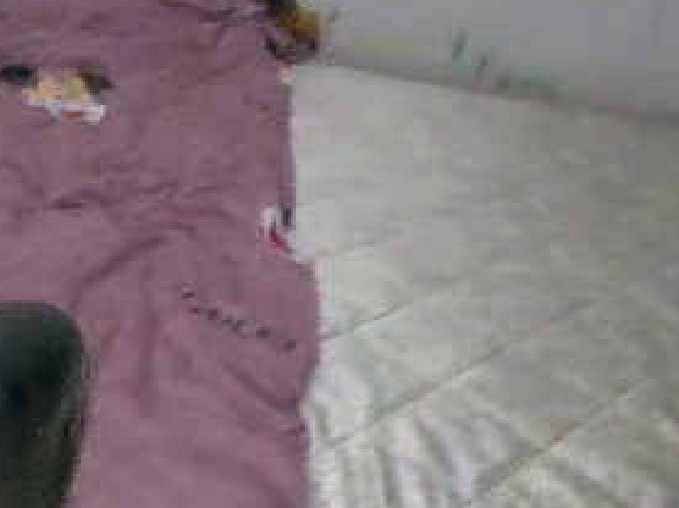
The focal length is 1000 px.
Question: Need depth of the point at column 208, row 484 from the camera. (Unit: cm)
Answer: Looks like 59.1 cm.

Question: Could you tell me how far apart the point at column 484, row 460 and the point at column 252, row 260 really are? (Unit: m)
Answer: Estimated: 0.266 m.

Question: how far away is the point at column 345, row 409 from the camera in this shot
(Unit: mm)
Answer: Around 724 mm.

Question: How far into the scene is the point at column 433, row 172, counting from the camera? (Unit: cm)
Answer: The camera is 113.2 cm from the point at column 433, row 172.

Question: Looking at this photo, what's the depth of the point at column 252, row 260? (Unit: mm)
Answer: Looks like 842 mm.

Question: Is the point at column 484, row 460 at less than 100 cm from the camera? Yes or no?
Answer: yes

